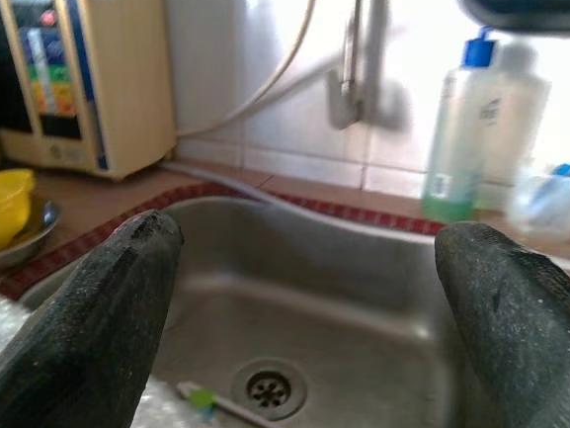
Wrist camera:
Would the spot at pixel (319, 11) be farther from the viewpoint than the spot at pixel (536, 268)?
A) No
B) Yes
B)
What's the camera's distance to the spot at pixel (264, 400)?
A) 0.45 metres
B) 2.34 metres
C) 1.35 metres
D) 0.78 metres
A)
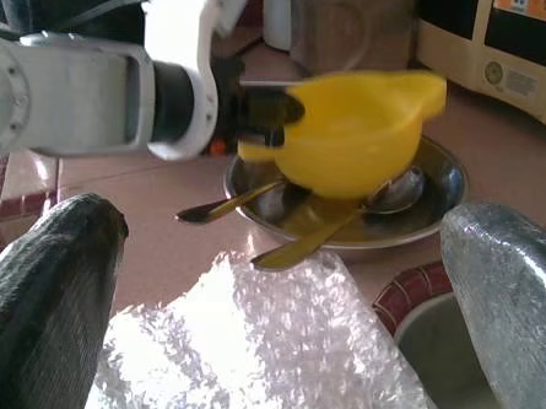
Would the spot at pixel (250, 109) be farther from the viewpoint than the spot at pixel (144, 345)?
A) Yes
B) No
A)
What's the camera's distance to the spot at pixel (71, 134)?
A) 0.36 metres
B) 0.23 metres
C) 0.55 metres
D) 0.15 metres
B)
